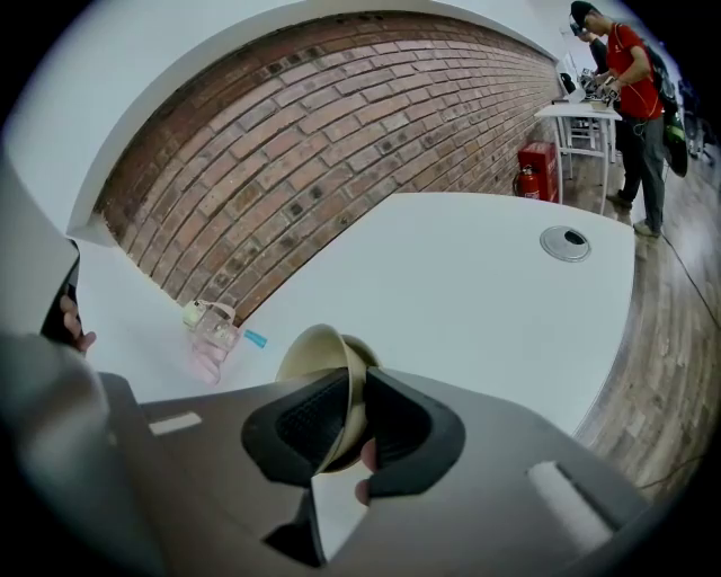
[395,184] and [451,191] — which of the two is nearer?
[395,184]

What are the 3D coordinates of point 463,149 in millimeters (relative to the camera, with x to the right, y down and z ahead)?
(469, -609, 569)

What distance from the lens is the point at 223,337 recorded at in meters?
0.409

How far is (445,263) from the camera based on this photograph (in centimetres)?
21.7

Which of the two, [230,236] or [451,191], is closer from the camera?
[230,236]

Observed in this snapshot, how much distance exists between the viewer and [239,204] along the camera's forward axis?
1.294 ft

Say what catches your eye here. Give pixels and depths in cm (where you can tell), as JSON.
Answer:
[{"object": "bowl", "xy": [321, 355]}, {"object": "round grommet", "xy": [566, 243]}, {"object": "bottle", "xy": [210, 326], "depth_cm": 38.7}, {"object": "blue stick", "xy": [257, 338], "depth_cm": 36.8}]

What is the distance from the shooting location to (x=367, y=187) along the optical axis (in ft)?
1.680

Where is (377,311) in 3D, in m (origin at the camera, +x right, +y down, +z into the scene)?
(0.026, 0.036, 0.231)

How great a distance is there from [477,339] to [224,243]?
603 mm

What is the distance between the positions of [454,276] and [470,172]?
0.791 meters

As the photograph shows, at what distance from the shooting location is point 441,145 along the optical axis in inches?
20.94

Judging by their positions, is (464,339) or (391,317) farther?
(391,317)

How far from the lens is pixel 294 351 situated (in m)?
0.143

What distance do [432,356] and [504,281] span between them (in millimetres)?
113

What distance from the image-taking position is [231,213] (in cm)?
39.5

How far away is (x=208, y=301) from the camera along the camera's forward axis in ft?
1.495

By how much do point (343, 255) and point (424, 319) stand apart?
0.285m
